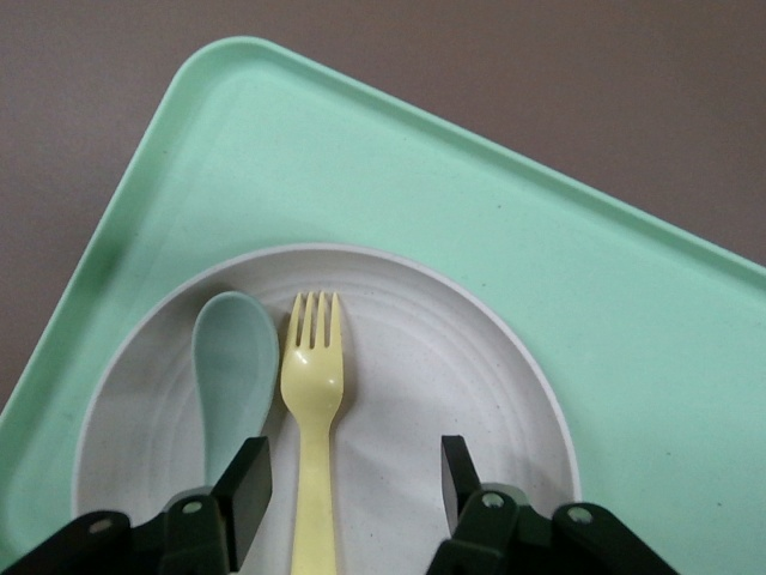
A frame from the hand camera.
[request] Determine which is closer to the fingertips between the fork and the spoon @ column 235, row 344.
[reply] It would be the fork.
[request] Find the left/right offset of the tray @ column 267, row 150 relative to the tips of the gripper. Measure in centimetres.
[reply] Probably 4.5cm left.
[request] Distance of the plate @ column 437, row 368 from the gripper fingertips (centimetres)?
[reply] Estimated at 5.5cm.
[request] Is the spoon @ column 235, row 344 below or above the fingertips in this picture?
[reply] In the picture, the spoon @ column 235, row 344 is above the fingertips.
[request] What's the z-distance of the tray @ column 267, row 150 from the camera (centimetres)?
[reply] Depth: 22.1cm.
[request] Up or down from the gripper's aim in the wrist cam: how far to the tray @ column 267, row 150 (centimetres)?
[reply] Just 11.9cm up.
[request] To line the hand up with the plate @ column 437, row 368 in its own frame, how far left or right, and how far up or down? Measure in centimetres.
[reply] The gripper should go 3.3cm right and 2.1cm up.
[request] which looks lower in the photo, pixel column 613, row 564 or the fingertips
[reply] In the photo, pixel column 613, row 564 appears lower than the fingertips.
